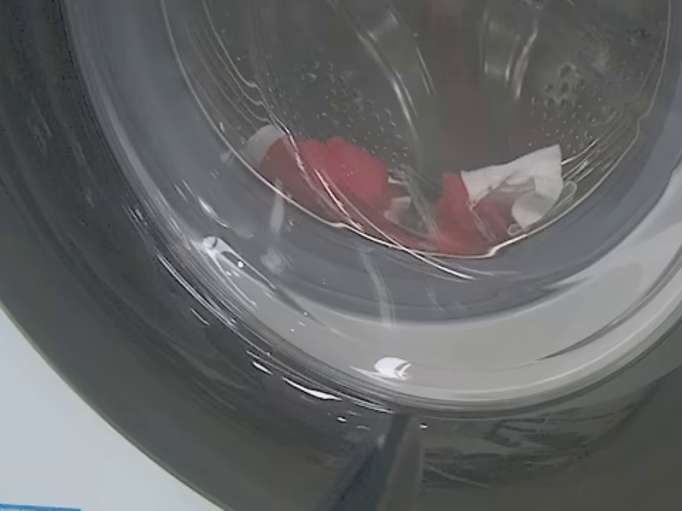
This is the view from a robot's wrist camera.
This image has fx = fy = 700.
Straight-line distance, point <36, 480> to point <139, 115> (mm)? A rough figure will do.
Approximately 297 mm.
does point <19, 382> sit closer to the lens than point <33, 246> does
no
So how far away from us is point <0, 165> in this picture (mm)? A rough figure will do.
361 mm from the camera.
